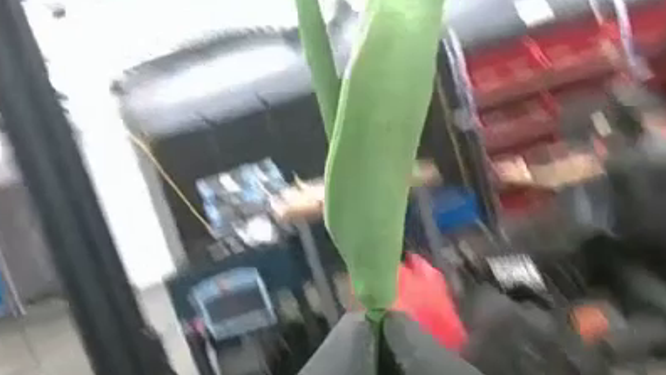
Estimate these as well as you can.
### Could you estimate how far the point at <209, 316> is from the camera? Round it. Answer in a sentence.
The distance between the lens and the point at <209, 316> is 8 ft.

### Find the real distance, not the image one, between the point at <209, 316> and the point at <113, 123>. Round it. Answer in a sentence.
The straight-line distance between the point at <209, 316> and the point at <113, 123> is 8 ft.

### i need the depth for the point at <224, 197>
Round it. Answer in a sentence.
From the lens, the point at <224, 197> is about 8 ft away.

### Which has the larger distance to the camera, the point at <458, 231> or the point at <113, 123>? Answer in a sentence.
Looking at the point at <458, 231> and the point at <113, 123>, the one further back is the point at <113, 123>.

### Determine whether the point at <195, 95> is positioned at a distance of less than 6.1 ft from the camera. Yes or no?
No.

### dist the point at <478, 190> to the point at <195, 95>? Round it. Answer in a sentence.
Going straight from the point at <478, 190> to the point at <195, 95> covers 7 ft.

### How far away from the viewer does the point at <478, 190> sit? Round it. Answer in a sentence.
The point at <478, 190> lies at roughly 13 ft from the camera.

